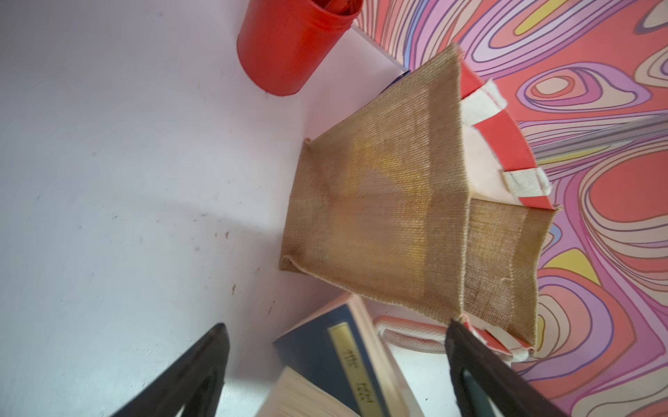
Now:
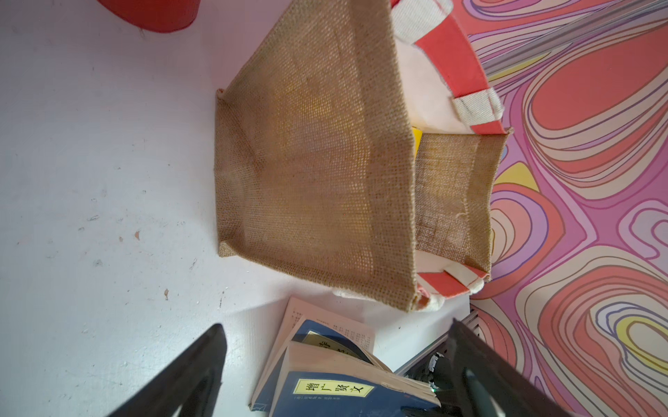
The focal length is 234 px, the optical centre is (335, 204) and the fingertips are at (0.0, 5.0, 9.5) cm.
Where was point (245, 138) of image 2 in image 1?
[323, 176]
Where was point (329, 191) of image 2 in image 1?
[393, 224]
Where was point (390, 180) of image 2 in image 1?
[447, 221]
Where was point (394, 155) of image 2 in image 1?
[452, 203]
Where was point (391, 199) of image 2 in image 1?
[446, 235]
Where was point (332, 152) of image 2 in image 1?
[397, 195]
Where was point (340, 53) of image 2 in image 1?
[416, 126]
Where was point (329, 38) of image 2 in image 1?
[408, 116]
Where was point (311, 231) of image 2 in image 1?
[370, 254]
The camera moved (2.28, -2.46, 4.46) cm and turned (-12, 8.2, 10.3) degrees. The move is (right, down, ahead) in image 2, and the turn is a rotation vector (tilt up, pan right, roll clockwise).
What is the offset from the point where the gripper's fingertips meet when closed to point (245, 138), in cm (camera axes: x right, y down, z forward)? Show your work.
Match in image 1: (323, 176)
Lens distortion: small
With the camera's turn undone = (323, 176) rotated by (12, -8.2, -10.3) degrees = (278, 129)
Parallax in x = 278 - 245 = 33 px
Pixels from centre = 278 - 335 = -57 px
Depth = (focal length · move right - pixels from centre · move ahead) / parallax = (234 · 2.28 - (-57) · 4.46) / 33 = (533.52 - (-254.22)) / 33 = 787.74 / 33 = 23.9 cm
Right of the camera ≈ -9.1 cm
Down from the camera ≈ -6.4 cm
From the fingertips = (right, down, depth) - fingertips = (-9.1, -6.4, 23.9) - (0.0, 5.0, 9.5) = (-9.1, -11.4, 14.4) cm
Between the fingers? no
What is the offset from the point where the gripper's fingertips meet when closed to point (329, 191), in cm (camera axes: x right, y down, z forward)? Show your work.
Match in image 1: (393, 224)
Lens distortion: small
With the camera's turn undone = (393, 224) rotated by (12, -8.2, -10.3) degrees = (357, 168)
Parallax in x = 357 - 329 = 28 px
Pixels from centre = 357 - 335 = 22 px
Depth = (focal length · move right - pixels from centre · move ahead) / parallax = (234 · 2.28 - 22 · 4.46) / 28 = (533.52 - 98.12) / 28 = 435.4 / 28 = 15.5 cm
Right of the camera = (x - centre x) · depth / focal length = (329 - 335) · 15.5 / 234 = -0.4 cm
Down from the camera = (y - centre y) · depth / focal length = (191 - 204) · 15.5 / 234 = -0.9 cm
From the fingertips = (right, down, depth) - fingertips = (-0.4, -0.9, 15.5) - (0.0, 5.0, 9.5) = (-0.4, -5.9, 6.0) cm
Between the fingers? no
